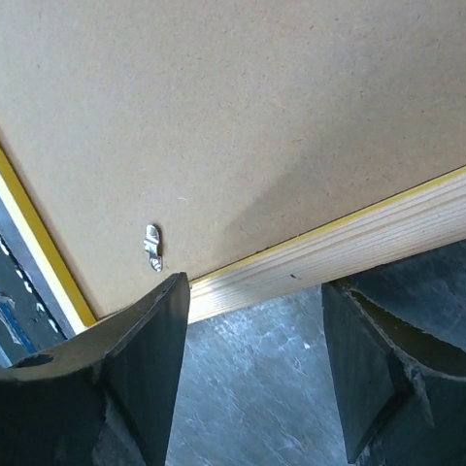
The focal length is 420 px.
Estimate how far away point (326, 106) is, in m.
0.122
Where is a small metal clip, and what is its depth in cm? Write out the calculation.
Pixel: (151, 232)
Endpoints: (150, 225), (155, 269)
Apparent size = sqrt((155 - 150)**2 + (269 - 225)**2) = 44 px
Actual size ~ 2.1 cm
Depth = focal length * actual size / apparent size = 420 * 2.1 / 44 = 20.0 cm
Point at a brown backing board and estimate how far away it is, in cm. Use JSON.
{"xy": [223, 118], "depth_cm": 14.4}
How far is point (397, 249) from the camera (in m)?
0.122
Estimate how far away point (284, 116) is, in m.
0.131
